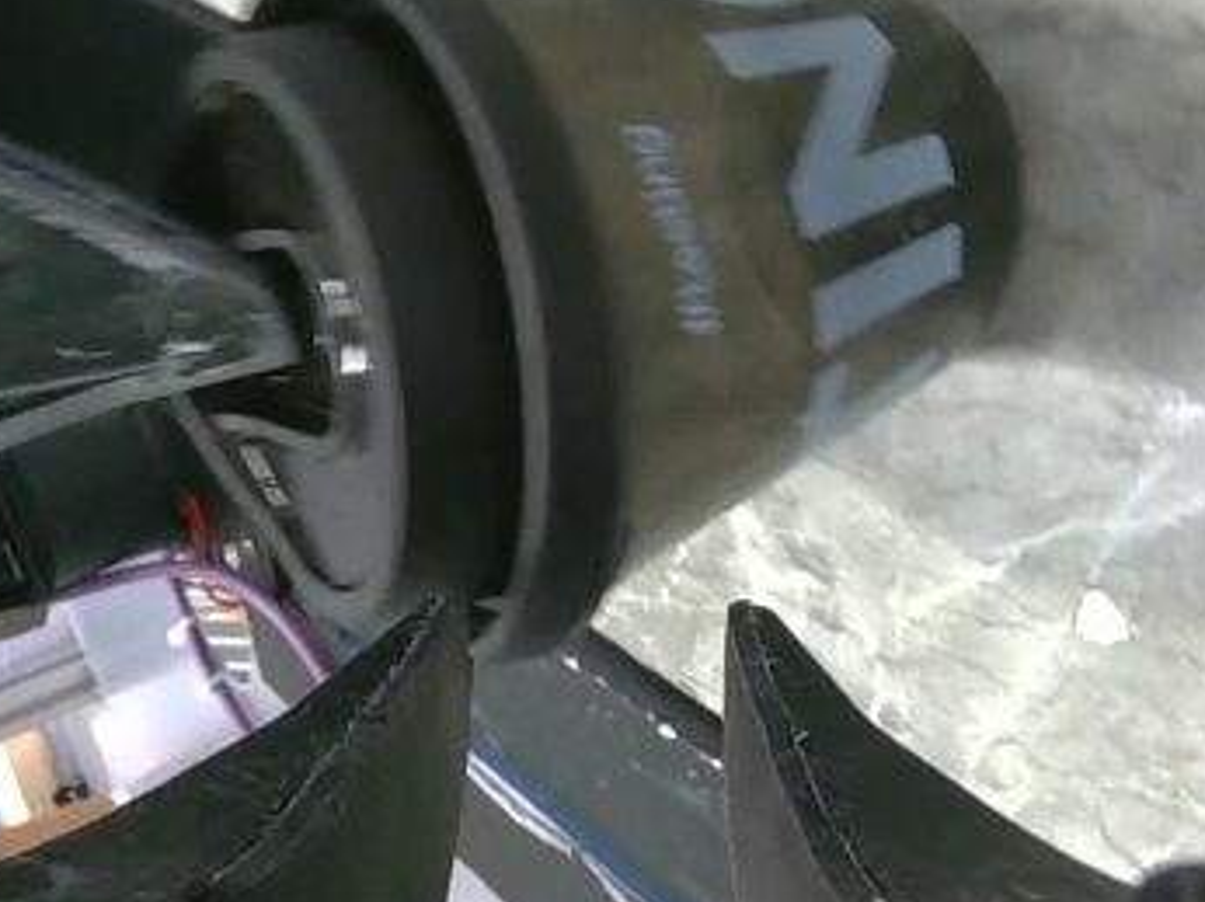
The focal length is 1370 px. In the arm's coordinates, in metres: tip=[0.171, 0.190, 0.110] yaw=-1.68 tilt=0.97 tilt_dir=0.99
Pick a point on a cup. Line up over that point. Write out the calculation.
Cup: at (823, 262)
Going straight down, the gripper lands at: (1139, 397)
Error right in the picture ≈ -0.014 m
Error up in the picture ≈ 0.029 m
Picture right, in the arm's axes = (cos(yaw), sin(yaw)) = (cos(-1.68), sin(-1.68)) = (-0.109, -0.994)
Picture up, in the arm's axes = (-sin(yaw), cos(yaw)) = (0.994, -0.109)
Move = error right · picture right + error up · picture up = -0.014 · (-0.109, -0.994) + 0.029 · (0.994, -0.109) = (0.030, 0.011) m
New position = tip + move = (0.171, 0.190) + (0.030, 0.011) = (0.201, 0.201) m
Length of the move = √(0.030² + 0.011²) = 0.032 m
Lined up before the move (within 0.02 m)? 0.032 ≥ 0.02, so no
